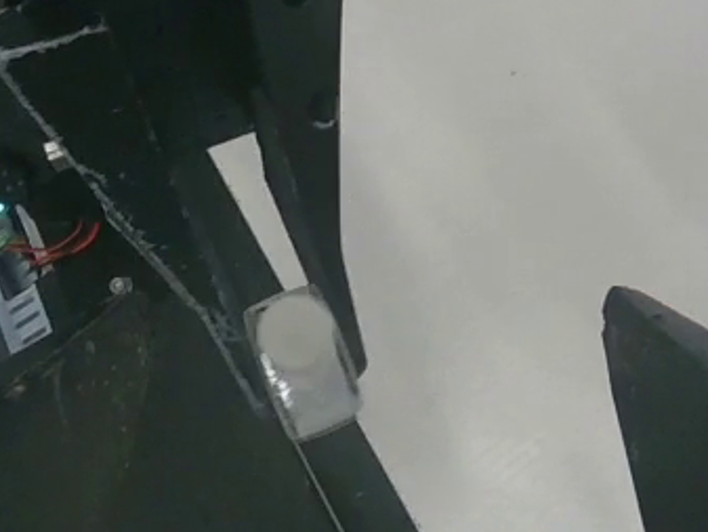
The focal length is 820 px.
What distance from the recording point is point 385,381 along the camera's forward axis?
1.520ft

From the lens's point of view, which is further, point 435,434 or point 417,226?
point 417,226

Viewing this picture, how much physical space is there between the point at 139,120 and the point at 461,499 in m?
0.32

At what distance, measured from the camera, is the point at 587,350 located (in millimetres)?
443

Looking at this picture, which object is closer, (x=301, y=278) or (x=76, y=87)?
(x=76, y=87)

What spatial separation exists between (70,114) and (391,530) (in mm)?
333

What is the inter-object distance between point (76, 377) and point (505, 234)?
0.38 m

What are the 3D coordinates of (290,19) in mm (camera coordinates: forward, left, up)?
(167, 13, 51)

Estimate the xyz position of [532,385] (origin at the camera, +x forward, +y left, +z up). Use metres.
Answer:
(0.445, -0.097, -0.064)

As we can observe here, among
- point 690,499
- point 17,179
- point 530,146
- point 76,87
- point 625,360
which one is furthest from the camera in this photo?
point 530,146

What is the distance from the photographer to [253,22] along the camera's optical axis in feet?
0.54

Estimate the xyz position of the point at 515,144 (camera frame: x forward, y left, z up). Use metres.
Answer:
(0.487, -0.097, 0.073)

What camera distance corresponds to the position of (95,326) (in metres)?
0.12

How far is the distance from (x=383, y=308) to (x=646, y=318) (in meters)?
0.35

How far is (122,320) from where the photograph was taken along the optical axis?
13.7cm

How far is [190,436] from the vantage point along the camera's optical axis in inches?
18.67

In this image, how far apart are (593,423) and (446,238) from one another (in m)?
0.13

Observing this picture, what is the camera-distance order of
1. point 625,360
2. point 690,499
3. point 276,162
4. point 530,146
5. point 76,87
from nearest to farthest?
1. point 690,499
2. point 625,360
3. point 76,87
4. point 276,162
5. point 530,146

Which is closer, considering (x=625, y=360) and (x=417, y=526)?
(x=625, y=360)

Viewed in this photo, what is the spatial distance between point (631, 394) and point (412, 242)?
13.87 inches

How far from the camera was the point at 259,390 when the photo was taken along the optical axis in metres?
0.22

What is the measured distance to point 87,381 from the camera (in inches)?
4.72

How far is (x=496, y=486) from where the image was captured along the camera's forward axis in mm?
435
